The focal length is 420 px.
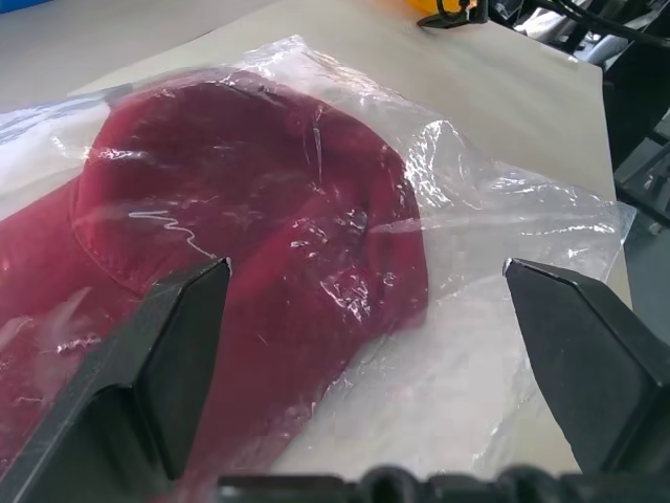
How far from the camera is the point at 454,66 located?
1.310 ft

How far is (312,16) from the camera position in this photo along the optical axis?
0.379 meters

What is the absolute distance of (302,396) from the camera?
0.148m

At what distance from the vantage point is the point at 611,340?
6.6 centimetres

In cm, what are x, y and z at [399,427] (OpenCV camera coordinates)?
(2.5, 6.8, 16.1)

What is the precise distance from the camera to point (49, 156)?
18.3 centimetres

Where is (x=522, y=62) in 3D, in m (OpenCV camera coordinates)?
(0.214, -0.219, 0.460)

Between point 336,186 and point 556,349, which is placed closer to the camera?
point 556,349

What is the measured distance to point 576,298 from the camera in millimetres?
76

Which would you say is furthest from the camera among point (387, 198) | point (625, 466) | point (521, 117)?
point (521, 117)

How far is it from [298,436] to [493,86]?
1.241 ft

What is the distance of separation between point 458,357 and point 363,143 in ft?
0.388

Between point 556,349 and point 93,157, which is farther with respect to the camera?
point 93,157

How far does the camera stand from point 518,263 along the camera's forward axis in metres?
0.099

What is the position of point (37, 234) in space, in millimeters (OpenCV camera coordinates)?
(-108, -7, 147)

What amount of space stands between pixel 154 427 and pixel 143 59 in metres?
0.273

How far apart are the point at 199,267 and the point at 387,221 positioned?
13.0 cm

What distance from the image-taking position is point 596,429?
0.226 feet

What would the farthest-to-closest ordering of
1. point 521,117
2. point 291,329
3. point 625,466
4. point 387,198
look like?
point 521,117 → point 387,198 → point 291,329 → point 625,466

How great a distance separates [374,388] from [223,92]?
14.9 centimetres

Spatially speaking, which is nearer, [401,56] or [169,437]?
[169,437]

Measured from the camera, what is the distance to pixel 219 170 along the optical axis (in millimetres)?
181
